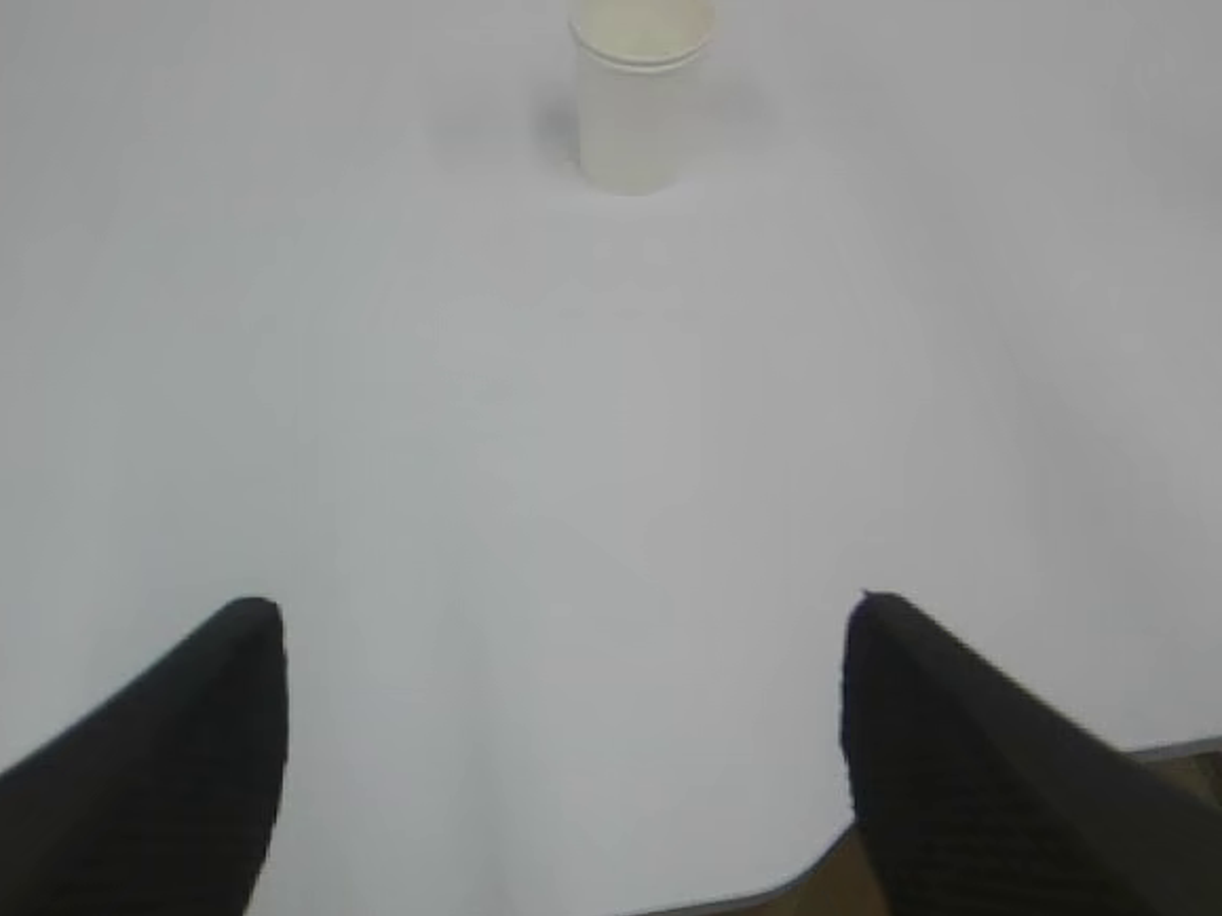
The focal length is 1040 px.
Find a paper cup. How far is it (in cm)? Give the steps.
Position in the image: (638, 24)
Endpoints: (577, 83), (697, 83)
Span in pixels = 697 - 577 = 120 px
Actual span ≈ 5.6 cm
Distance = focal length * actual span / span in pixels = 1040 * 5.6 / 120 = 48.5 cm
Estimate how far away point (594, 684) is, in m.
0.37
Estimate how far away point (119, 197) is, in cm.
52.2
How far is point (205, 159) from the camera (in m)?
0.54
